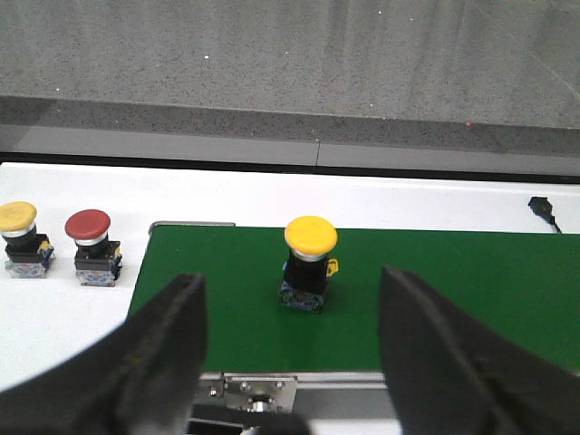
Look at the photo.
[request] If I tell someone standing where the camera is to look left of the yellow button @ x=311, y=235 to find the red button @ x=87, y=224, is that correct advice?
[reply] yes
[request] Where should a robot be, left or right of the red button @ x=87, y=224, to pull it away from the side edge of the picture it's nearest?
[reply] right
